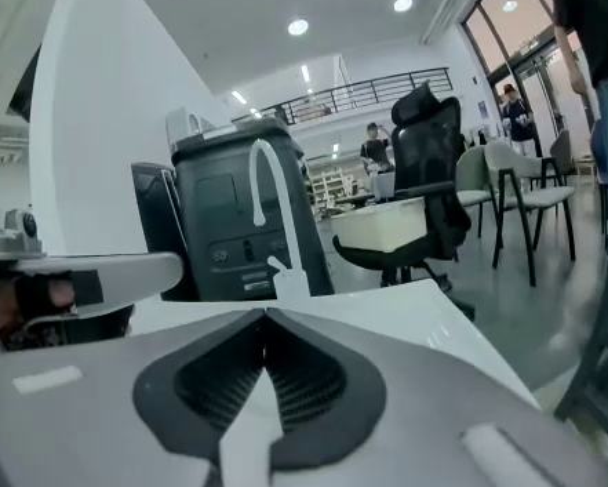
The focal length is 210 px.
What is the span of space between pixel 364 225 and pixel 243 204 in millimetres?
458

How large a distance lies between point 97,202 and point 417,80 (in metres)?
6.917

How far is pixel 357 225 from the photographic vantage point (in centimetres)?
80.6

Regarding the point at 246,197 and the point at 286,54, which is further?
the point at 286,54

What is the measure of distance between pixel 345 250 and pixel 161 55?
294.8 centimetres

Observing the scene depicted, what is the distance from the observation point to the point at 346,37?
13.323 ft

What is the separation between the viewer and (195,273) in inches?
30.90

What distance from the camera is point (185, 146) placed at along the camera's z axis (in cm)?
63.2

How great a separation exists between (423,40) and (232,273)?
742.0cm

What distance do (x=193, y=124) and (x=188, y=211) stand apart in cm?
162.0

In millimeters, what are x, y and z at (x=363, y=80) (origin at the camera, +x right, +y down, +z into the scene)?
(1830, -4446, 4726)

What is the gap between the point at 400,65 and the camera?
4341 mm

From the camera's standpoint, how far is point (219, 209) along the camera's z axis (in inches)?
29.09

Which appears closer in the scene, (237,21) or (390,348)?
(390,348)

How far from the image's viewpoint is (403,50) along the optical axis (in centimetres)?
414.4

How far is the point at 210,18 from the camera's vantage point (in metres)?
2.668

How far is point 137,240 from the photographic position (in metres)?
0.463

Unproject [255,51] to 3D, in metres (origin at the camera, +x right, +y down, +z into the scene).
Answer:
(-1.136, -5.057, 3.997)

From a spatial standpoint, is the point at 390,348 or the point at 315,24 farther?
the point at 315,24

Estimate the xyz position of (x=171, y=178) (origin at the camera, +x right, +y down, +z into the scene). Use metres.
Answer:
(-0.727, -0.342, 0.961)

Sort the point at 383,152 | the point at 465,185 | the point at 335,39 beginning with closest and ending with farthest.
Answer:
1. the point at 465,185
2. the point at 383,152
3. the point at 335,39

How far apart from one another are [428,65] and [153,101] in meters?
6.715

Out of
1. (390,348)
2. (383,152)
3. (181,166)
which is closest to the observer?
(390,348)
